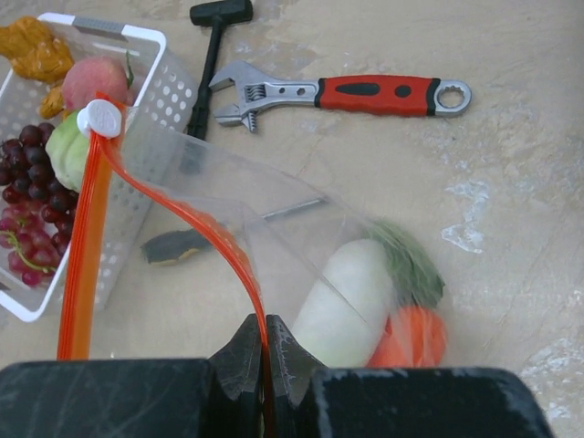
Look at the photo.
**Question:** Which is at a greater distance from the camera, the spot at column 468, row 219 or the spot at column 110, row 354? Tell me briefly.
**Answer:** The spot at column 110, row 354 is more distant.

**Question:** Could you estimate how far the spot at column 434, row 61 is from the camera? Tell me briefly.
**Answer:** It's 0.365 m away.

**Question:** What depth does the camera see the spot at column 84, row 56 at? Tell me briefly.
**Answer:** I'd say 0.457 m.

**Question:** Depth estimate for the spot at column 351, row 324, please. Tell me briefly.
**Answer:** Estimated at 0.278 m.

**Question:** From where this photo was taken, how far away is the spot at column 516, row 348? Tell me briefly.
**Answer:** Maybe 0.293 m.

